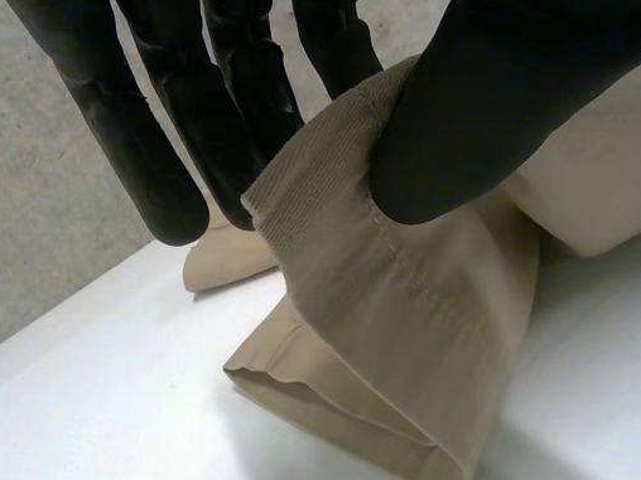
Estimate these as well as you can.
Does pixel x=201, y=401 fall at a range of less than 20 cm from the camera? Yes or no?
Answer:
no
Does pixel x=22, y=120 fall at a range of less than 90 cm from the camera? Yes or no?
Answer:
yes
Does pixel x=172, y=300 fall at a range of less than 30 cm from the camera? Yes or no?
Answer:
no
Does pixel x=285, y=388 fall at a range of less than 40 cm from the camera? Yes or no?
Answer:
yes
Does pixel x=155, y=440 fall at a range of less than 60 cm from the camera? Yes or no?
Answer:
yes
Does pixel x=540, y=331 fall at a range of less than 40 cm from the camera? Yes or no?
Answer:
yes
